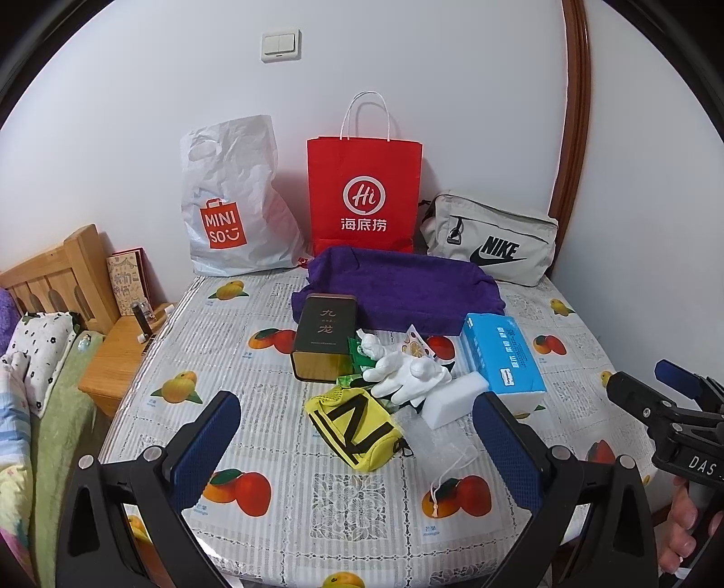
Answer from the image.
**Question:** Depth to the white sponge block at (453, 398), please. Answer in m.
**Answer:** 0.295 metres

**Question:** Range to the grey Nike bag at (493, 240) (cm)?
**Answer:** 55.4 centimetres

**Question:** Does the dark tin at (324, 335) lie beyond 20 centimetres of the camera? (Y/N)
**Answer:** Y

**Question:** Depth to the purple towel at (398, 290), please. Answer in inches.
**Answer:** 21.2 inches

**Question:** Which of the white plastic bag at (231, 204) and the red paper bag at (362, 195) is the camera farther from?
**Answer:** The red paper bag

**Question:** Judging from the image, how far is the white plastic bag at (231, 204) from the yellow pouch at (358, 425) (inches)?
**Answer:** 16.4 inches

